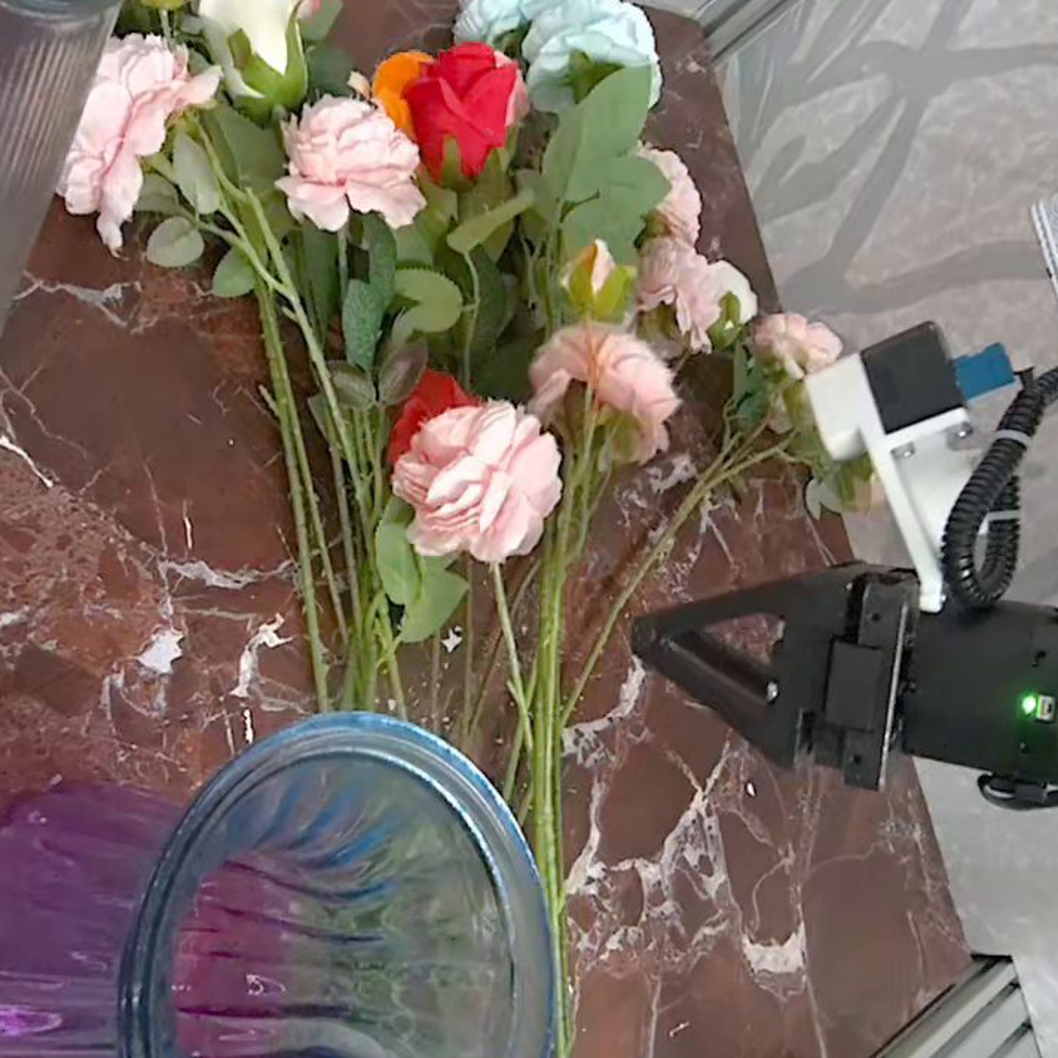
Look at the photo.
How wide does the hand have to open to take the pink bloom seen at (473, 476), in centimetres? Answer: Approximately 7.9 cm
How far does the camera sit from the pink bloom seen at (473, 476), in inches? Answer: Approximately 17.3 in
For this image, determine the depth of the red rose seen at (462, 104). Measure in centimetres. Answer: Approximately 49.7 cm
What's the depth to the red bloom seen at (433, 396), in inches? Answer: Approximately 18.3 in
